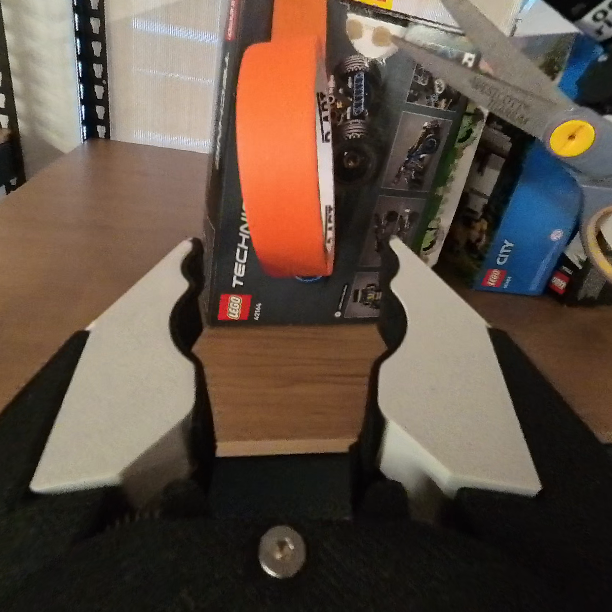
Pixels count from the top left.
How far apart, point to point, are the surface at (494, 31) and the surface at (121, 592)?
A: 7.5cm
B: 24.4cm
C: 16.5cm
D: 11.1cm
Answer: B: 24.4cm
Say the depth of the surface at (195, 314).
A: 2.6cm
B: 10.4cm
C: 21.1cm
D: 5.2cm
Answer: B: 10.4cm
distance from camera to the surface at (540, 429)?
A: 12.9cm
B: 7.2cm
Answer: B: 7.2cm
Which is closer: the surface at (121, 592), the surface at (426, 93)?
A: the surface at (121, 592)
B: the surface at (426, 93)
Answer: A: the surface at (121, 592)
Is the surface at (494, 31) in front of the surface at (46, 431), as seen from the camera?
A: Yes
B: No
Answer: B: No
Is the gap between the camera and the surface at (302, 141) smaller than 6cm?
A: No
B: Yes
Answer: A: No
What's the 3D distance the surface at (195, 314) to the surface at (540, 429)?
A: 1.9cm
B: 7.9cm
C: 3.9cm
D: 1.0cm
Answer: B: 7.9cm
